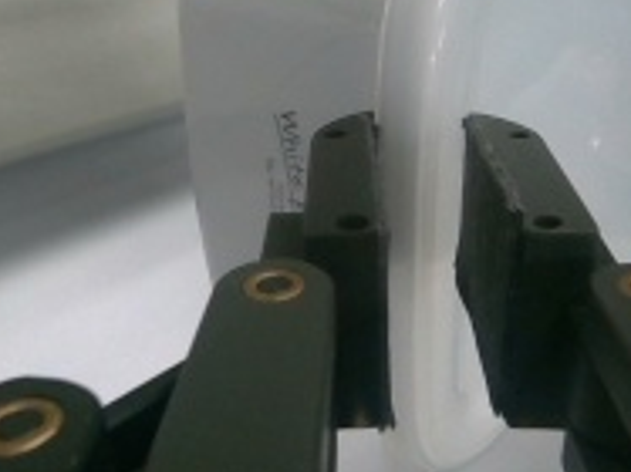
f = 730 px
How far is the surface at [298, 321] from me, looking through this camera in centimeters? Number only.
7.0
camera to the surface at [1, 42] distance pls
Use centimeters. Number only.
33.0
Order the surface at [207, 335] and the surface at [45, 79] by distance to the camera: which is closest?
surface at [207, 335]
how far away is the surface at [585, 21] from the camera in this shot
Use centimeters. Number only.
16.6
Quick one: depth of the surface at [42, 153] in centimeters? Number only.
32.8
